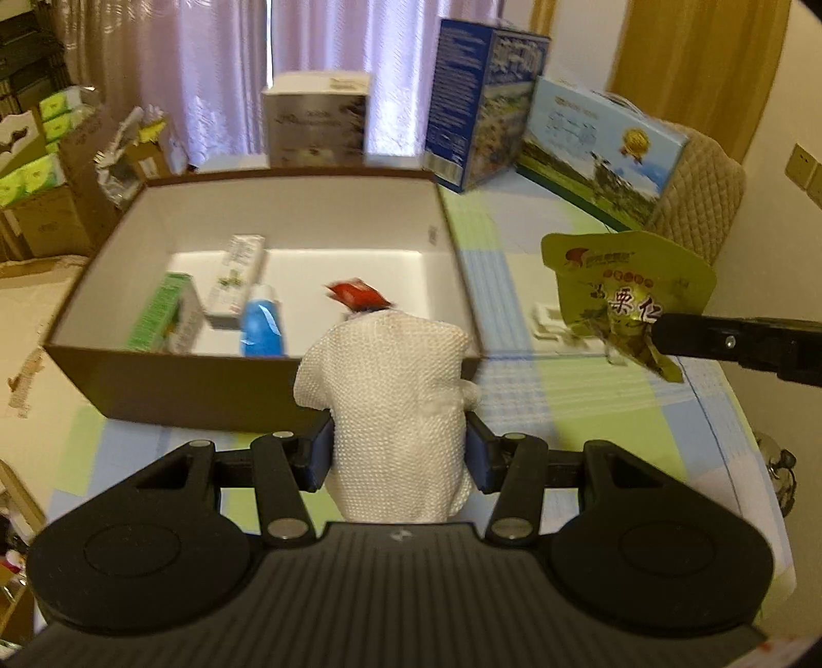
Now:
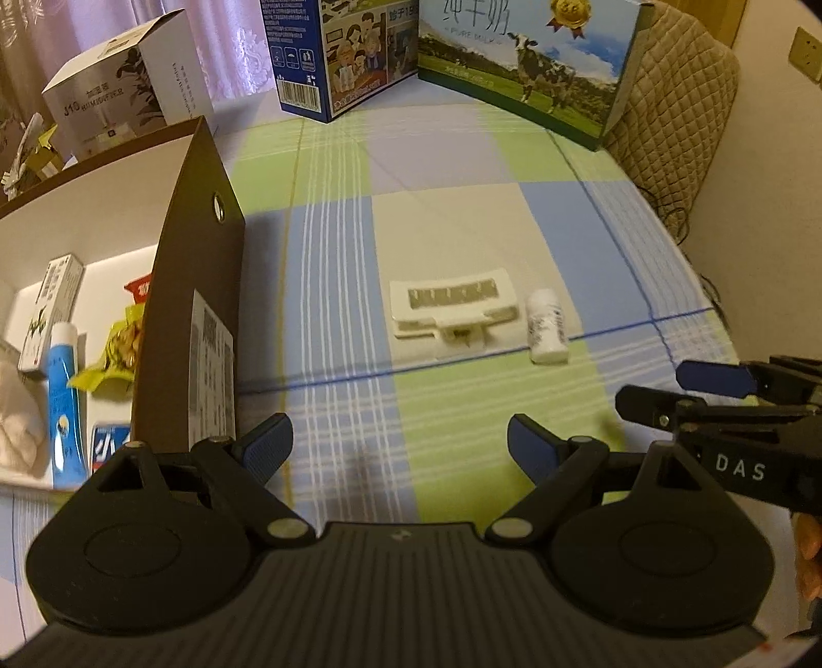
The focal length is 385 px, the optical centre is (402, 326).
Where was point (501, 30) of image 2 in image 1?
[586, 149]
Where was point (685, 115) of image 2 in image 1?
[699, 219]
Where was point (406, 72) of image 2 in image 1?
[509, 166]
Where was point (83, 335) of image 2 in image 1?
[278, 302]
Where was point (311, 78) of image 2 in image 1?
[457, 158]
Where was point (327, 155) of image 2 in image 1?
[466, 219]
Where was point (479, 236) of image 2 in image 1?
hidden
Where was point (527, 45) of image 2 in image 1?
[602, 163]
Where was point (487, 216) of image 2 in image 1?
hidden
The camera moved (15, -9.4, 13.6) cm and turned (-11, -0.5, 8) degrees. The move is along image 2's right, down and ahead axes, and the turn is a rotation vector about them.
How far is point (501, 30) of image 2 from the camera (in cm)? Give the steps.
In image 1: (586, 149)
Lens distortion: too large to triangulate
Depth ≈ 34.2 cm
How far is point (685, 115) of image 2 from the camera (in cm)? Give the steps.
In image 1: (699, 219)
Lens distortion: too large to triangulate
Depth ≈ 50.4 cm
